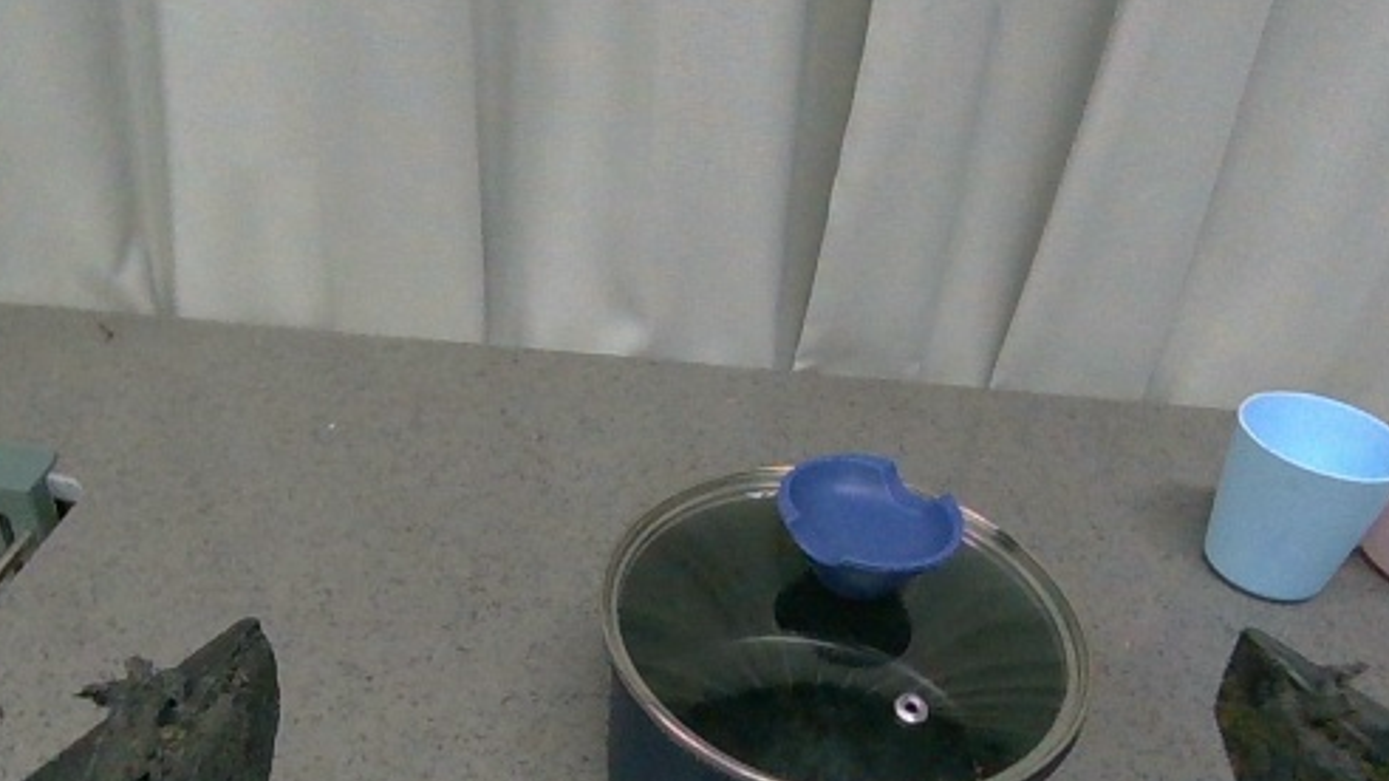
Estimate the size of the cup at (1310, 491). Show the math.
True size ~ 10.5 cm
Edges: (1281, 599), (1335, 400)
Apparent size = sqrt((1335 - 1281)**2 + (599 - 400)**2) = 206 px
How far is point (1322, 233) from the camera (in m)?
0.649
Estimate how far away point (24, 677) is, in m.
0.469
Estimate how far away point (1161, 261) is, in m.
0.658
